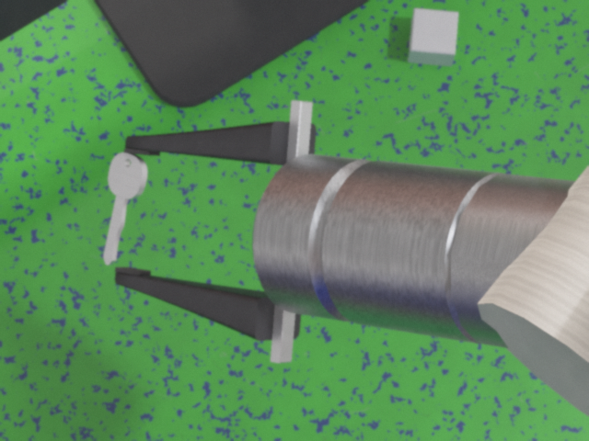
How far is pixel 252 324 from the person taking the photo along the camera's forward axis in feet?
3.009

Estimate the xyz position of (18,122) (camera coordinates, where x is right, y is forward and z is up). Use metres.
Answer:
(-0.182, 1.378, 0.065)

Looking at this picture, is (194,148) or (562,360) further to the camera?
(194,148)

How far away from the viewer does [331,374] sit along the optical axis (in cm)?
134.5

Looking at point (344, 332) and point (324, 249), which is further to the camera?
point (344, 332)

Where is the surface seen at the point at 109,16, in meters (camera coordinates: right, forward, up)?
(-0.123, 1.383, 0.135)

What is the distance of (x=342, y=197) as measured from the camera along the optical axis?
869mm

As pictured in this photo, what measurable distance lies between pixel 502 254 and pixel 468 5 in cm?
60.4

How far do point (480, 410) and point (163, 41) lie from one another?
31.8 centimetres

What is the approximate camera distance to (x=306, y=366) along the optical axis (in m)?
1.346

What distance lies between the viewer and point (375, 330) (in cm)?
135.0

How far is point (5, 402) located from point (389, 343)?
0.818 feet

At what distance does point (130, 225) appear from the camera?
136.4 centimetres

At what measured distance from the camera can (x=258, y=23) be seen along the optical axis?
1.382m

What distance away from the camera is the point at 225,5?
138.4 cm

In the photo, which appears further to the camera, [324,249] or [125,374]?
[125,374]

